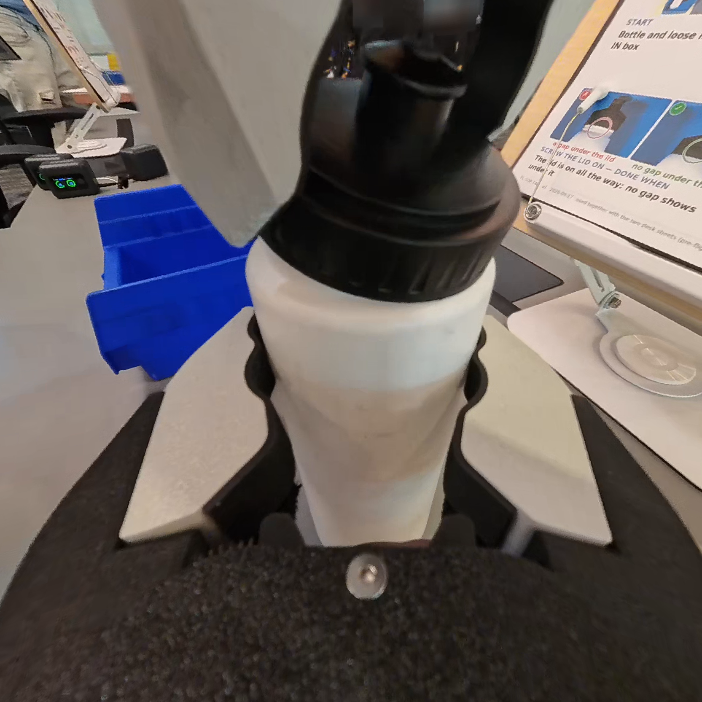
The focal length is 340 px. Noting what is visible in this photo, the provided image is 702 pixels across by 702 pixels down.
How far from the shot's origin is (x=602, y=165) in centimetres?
21.8

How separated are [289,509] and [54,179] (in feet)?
2.71

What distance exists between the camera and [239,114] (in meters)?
0.04

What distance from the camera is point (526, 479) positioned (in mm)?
65

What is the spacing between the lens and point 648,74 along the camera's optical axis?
0.665 feet

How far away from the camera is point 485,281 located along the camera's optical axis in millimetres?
84

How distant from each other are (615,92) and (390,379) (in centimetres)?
28.4

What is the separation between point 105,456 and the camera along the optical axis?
74 millimetres

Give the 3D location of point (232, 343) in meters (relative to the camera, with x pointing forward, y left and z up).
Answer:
(0.106, 0.036, 0.002)

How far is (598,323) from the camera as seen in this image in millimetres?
344

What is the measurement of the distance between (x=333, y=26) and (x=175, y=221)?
1.441 feet

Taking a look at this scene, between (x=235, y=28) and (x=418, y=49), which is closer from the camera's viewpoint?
(x=235, y=28)

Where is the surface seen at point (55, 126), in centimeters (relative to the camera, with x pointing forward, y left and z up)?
(120.7, 100.8, 77.3)

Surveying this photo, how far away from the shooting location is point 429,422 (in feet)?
0.34

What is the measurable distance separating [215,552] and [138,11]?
78mm

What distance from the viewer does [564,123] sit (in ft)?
0.79

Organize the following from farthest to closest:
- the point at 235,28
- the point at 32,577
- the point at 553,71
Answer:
the point at 553,71, the point at 32,577, the point at 235,28

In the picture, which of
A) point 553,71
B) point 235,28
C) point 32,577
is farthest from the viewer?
point 553,71

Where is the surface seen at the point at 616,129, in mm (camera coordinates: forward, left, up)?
(214, -180, 150)

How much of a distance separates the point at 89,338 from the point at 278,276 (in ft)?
1.23

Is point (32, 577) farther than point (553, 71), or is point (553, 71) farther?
point (553, 71)

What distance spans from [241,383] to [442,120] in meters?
0.08
